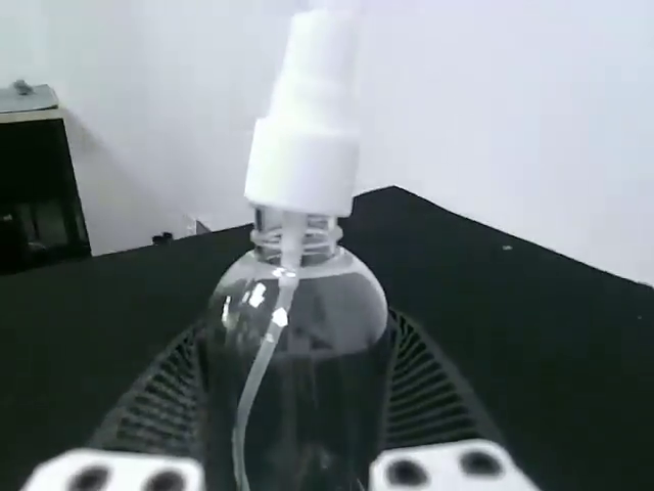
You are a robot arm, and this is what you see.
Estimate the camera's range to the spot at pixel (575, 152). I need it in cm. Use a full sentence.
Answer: From the viewpoint of this photo, the spot at pixel (575, 152) is 41.0 cm away.
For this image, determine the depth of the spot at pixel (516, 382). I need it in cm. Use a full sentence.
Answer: Relative to the camera, the spot at pixel (516, 382) sits at a depth of 26.9 cm.
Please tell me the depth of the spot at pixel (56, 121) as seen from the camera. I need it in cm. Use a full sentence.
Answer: The spot at pixel (56, 121) is at a depth of 128.4 cm.
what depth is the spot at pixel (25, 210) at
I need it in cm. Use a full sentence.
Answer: The spot at pixel (25, 210) lies at roughly 129.9 cm from the camera.
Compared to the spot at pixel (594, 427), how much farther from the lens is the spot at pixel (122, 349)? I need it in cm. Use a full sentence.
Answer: The camera's distance to the spot at pixel (122, 349) is greater than its distance to the spot at pixel (594, 427) by 4.1 cm.
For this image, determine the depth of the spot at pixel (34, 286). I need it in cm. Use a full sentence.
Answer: The z-distance from the camera to the spot at pixel (34, 286) is 33.8 cm.
